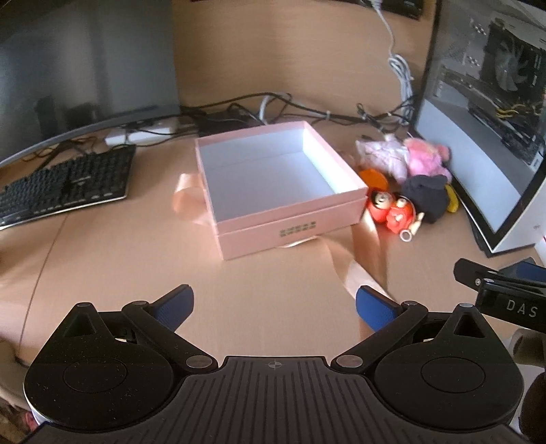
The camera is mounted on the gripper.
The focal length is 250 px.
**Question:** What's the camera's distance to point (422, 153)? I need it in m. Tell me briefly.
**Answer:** Close to 0.373 metres.

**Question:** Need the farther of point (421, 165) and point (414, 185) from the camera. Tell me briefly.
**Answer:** Point (421, 165), by depth.

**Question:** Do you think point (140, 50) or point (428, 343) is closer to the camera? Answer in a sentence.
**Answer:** Point (428, 343) is nearer the lens.

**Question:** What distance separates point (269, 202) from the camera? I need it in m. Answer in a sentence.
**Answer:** The depth is 0.381 metres.

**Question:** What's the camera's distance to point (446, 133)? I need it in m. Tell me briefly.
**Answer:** About 0.395 metres.

